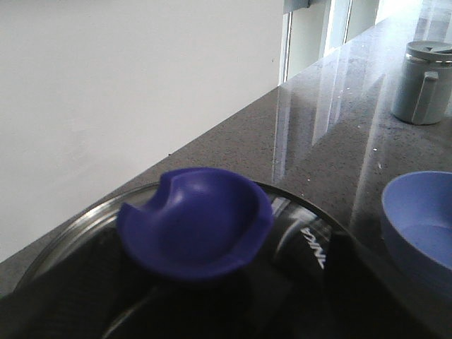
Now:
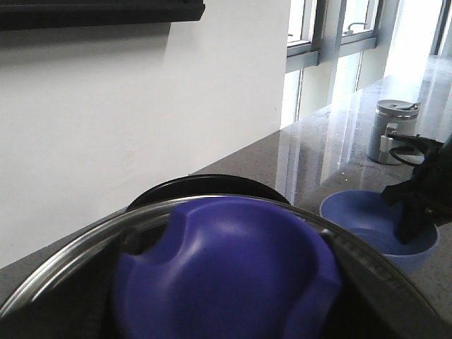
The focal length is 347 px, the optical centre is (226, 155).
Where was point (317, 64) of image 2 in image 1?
[308, 6]
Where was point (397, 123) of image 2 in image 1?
[436, 71]
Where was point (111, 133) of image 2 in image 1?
[41, 109]
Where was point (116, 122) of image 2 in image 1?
[47, 90]
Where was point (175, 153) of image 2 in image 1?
[147, 129]
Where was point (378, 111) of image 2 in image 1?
[409, 57]
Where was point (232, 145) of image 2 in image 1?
[222, 110]
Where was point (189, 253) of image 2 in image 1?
moved
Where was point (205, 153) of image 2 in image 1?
[189, 125]
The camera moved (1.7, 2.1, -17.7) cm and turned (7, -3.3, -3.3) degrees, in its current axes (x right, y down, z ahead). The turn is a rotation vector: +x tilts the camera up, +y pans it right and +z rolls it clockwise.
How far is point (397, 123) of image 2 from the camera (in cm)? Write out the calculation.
Same point in image 1: (436, 71)
Lens distortion: small
Without the rotation = (436, 71) rotated by (-7, 3.3, 3.3) degrees = (463, 125)
Shift in x = 463 − 397 = 66 px
Pixels from centre = 463 − 226 = 237 px
Depth = (focal length × move right − pixels from centre × move ahead) ÷ shift = (347 × 1.7 − 237 × (-17.7)) ÷ 66 = (589.9 − (-4194.9)) ÷ 66 = 4784.8 ÷ 66 = 72.5 cm
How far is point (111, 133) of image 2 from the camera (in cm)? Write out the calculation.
Same point in image 1: (41, 109)
Lens distortion: small
Without the rotation = (41, 109) rotated by (-7, 3.3, 3.3) degrees = (69, 143)
Shift in x = 69 − 111 = -42 px
Pixels from centre = 69 − 226 = -157 px
Depth = (focal length × move right − pixels from centre × move ahead) ÷ shift = (347 × 1.7 − (-157) × (-17.7)) ÷ (-42) = (589.9 − 2778.9) ÷ (-42) = -2189 ÷ (-42) = 52.1 cm
